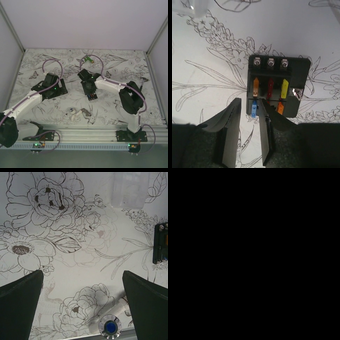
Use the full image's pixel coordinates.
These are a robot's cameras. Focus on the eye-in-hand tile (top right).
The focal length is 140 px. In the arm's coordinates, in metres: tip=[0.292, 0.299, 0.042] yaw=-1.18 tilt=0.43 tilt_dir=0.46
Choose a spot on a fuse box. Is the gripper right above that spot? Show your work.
Fuse box: at (277, 85)
Spot straight below the gripper: (247, 95)
Error right in the picture ≈ 0.033 m
Error up in the picture ≈ 0.014 m
Picture right, in the arm's axes = (cos(yaw), sin(yaw)) = (cos(-1.18), sin(-1.18)) = (0.381, -0.925)
Picture up, in the arm's axes = (-sin(yaw), cos(yaw)) = (0.925, 0.381)
Move = error right * picture right + error up * picture up = 0.033 * (0.381, -0.925) + 0.014 * (0.925, 0.381) = (0.026, -0.025) m
New position = tip + move = (0.292, 0.299) + (0.026, -0.025) = (0.318, 0.274) m
Length of the move = sqrt(0.026^2 + (-0.025)^2) = 0.036 m
Lined up (within 0.02 m)? 0.036 >= 0.02, so no
